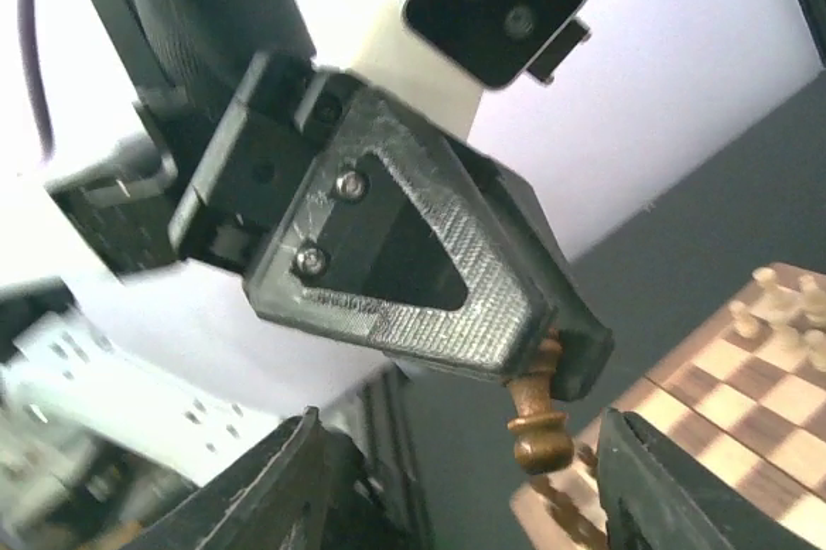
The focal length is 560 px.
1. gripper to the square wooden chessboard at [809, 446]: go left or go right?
right
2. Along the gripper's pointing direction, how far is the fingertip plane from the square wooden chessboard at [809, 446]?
16.6 centimetres
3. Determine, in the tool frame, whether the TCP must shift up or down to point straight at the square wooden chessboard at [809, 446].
down
